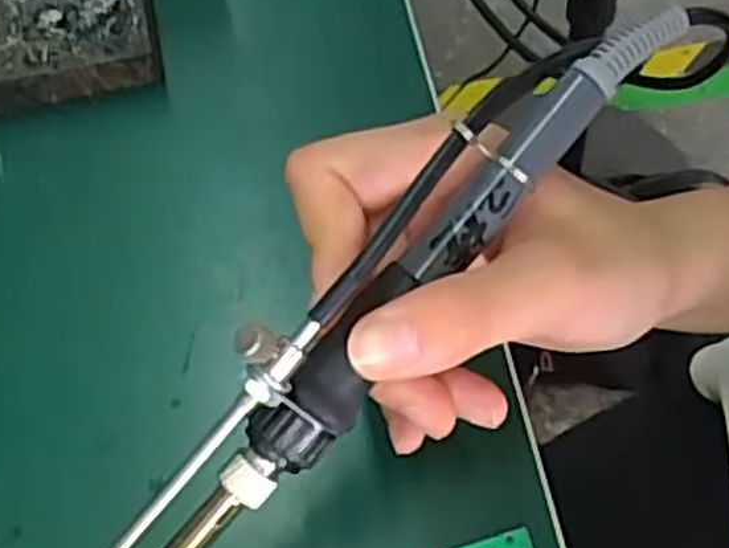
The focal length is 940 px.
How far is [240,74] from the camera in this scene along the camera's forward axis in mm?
354

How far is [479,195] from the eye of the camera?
8.74 inches

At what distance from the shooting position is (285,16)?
0.364 metres

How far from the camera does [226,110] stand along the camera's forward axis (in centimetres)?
34.6

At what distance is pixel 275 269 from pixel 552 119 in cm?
11.7

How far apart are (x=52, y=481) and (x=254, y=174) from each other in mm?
119

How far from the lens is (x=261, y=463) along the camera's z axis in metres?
0.221

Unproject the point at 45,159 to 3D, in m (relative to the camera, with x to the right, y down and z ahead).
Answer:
(-0.108, -0.040, 0.331)

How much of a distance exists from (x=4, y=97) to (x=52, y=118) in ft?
0.054

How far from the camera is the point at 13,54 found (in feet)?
1.131

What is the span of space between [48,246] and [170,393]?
7.0 centimetres

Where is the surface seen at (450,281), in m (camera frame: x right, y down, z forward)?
(0.020, 0.001, 0.216)

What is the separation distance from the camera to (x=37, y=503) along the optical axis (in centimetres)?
27.7

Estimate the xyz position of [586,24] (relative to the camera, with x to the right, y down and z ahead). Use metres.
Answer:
(0.200, -0.224, 0.815)

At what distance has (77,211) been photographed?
32.2 cm

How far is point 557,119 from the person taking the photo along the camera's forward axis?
0.722ft
